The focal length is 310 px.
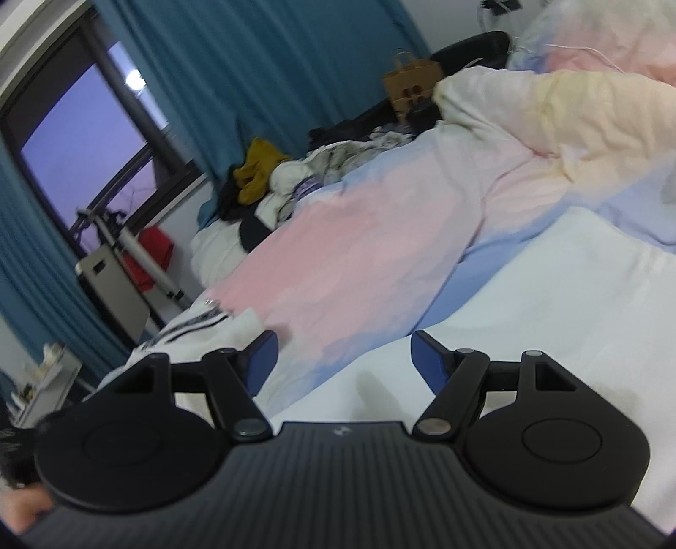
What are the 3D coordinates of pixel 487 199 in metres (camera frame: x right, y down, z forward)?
(0.179, -0.082, 0.362)

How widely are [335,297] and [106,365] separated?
2094 mm

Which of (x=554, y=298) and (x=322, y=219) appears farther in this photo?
(x=322, y=219)

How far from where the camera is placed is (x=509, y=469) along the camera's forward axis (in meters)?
0.04

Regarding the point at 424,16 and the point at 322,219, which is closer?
the point at 322,219

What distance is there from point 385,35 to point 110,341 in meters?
2.55

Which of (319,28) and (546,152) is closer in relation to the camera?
(546,152)

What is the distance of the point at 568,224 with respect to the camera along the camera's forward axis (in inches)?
9.78

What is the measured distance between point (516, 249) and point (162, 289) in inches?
62.24

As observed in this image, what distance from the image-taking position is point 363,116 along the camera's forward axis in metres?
1.59

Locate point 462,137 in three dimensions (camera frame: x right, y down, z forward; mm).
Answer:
(207, -223, 497)

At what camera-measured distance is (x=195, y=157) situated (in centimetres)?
131.2

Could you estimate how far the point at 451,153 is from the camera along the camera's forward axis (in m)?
0.46

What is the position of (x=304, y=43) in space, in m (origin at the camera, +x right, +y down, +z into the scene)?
(-0.216, -1.205, 1.408)

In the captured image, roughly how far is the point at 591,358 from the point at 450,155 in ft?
1.25

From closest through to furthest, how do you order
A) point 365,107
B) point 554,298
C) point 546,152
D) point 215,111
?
point 554,298 < point 546,152 < point 215,111 < point 365,107

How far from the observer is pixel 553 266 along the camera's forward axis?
238mm

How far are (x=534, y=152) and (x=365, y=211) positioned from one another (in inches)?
11.18

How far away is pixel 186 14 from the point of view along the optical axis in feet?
3.69

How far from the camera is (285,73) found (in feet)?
4.76

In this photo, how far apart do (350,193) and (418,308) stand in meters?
0.30

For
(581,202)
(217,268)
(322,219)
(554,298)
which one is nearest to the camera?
(554,298)

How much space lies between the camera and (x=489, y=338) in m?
0.23
